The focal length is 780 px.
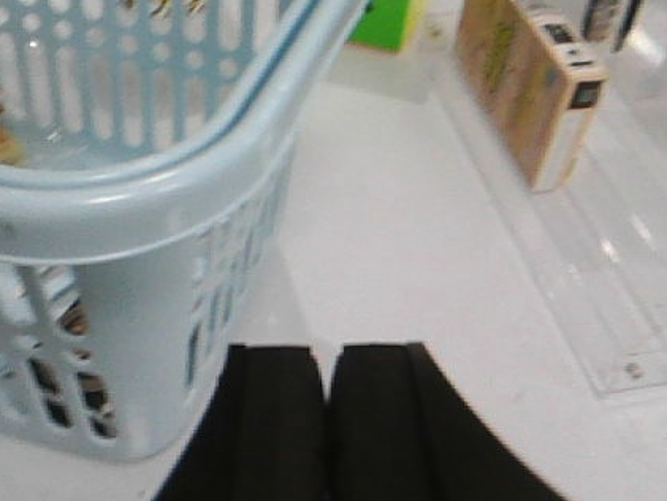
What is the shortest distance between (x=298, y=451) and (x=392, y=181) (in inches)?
16.09

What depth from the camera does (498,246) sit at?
45.9 cm

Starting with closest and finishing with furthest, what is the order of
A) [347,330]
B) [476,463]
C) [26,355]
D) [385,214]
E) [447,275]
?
[476,463]
[26,355]
[347,330]
[447,275]
[385,214]

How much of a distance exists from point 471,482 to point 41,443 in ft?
1.010

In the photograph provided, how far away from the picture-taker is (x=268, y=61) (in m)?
0.244

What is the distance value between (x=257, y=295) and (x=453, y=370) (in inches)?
4.27

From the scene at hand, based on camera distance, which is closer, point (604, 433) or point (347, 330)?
point (604, 433)

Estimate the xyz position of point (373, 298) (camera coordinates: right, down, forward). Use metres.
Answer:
(0.021, 0.026, 0.425)

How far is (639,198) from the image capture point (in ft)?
1.627

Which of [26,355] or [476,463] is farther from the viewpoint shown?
[26,355]

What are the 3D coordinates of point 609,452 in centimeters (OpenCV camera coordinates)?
(12.6, 9.2, 37.3)

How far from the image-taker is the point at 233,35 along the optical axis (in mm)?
389

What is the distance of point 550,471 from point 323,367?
0.114 meters

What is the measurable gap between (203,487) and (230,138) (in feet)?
0.462

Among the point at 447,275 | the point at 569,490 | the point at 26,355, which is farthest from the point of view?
the point at 447,275

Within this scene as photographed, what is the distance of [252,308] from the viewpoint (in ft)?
1.351

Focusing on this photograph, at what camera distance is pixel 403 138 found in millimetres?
520

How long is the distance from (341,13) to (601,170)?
0.297 meters

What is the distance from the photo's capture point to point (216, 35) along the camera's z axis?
38.4 centimetres

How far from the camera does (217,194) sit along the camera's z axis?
210 mm

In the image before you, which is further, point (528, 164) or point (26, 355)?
point (528, 164)

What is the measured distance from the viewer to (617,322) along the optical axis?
426mm

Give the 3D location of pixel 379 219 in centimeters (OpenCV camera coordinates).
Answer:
(2.7, -1.9, 46.7)
